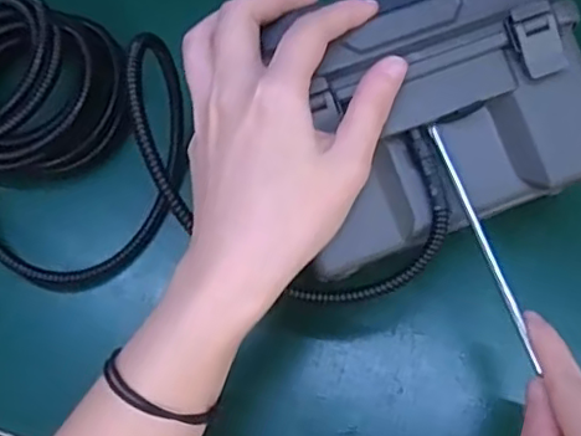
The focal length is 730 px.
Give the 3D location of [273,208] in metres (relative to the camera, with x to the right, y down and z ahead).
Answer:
(-0.006, -0.004, 0.309)

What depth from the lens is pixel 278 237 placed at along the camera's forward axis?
0.311m

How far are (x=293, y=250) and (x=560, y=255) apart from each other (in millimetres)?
191

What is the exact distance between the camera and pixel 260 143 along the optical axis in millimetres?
308

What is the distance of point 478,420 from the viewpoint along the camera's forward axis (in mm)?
396

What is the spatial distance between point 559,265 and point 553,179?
0.321ft

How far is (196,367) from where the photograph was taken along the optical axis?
0.322 metres

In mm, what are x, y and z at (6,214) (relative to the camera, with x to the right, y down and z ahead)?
(-164, -2, 455)

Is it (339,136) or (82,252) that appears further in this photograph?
(82,252)

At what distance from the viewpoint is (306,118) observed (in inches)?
12.33

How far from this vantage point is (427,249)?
1.138 ft

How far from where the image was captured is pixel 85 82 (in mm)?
443

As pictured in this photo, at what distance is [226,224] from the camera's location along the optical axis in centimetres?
31.4

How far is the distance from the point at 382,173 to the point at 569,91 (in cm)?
10.0

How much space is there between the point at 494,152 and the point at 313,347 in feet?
0.524

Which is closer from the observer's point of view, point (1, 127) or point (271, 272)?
point (271, 272)

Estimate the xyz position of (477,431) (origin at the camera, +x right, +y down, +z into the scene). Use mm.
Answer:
(104, 118, 394)

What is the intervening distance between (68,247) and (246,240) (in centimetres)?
17.5

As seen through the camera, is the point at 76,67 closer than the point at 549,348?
No

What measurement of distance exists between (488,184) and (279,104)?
0.379ft

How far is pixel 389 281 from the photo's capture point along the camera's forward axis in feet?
1.149
